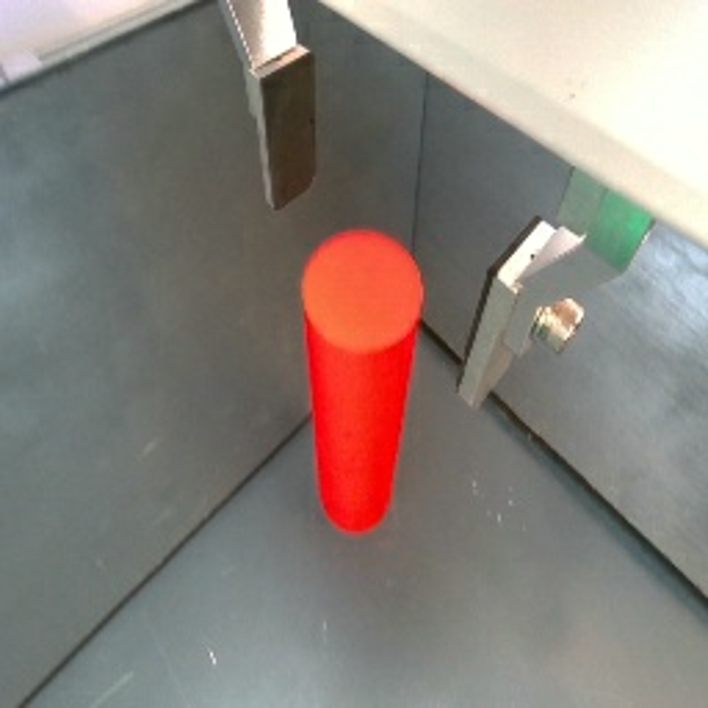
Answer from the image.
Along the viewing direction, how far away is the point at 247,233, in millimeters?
286 mm
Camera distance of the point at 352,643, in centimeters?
25.6 cm
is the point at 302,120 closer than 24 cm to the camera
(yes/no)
yes
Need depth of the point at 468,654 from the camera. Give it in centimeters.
25.3 cm
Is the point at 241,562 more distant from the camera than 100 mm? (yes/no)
yes
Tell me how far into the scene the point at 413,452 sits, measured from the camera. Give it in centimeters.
31.3 cm
